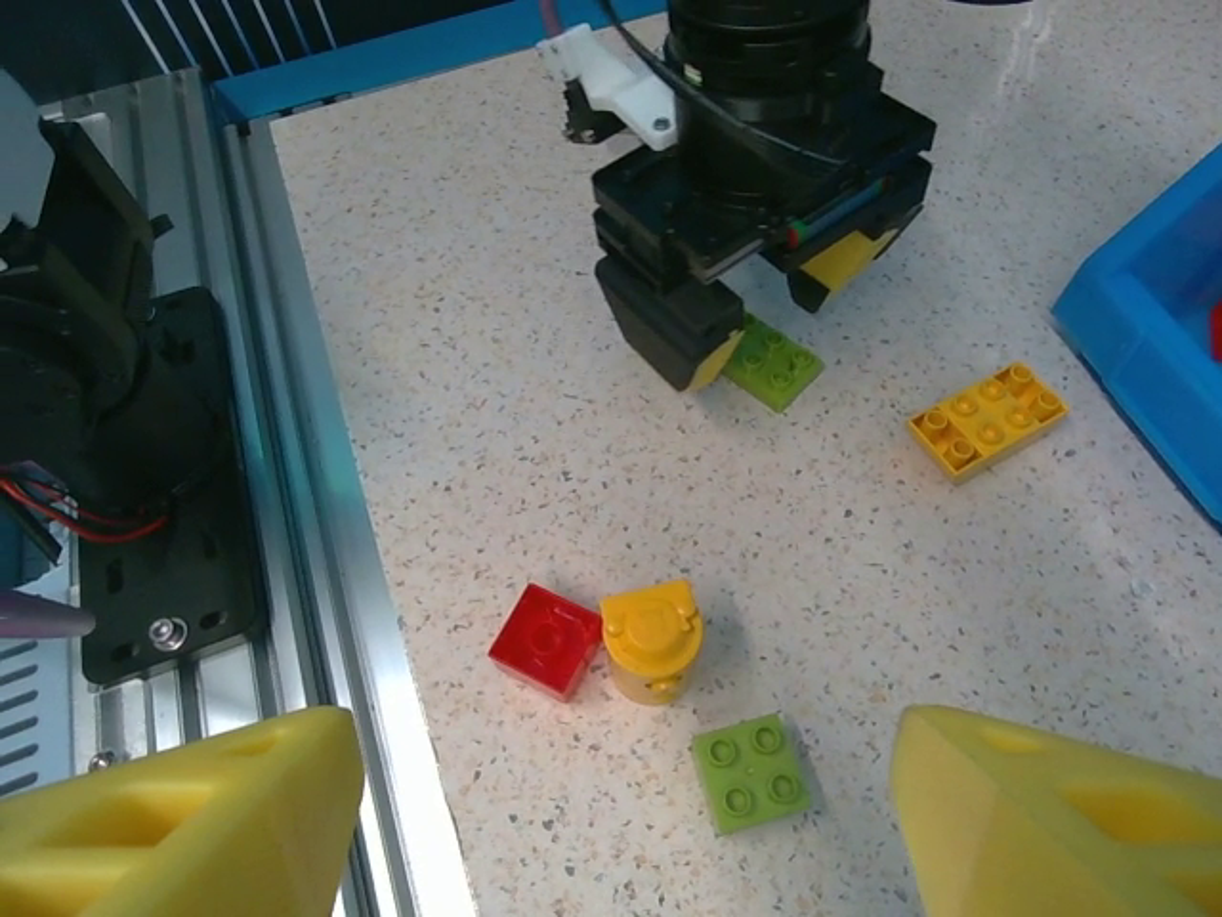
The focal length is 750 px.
Query: How broad is the green brick at (749,768)? In inches, please.
Result: 1.3 inches
Query: Width across the yellow brick at (969,430), please. In inches, please.
Result: 1.3 inches
Query: Which of the yellow brick at (969,430) or the yellow cylinder is the shorter distance from the camera?
Result: the yellow cylinder
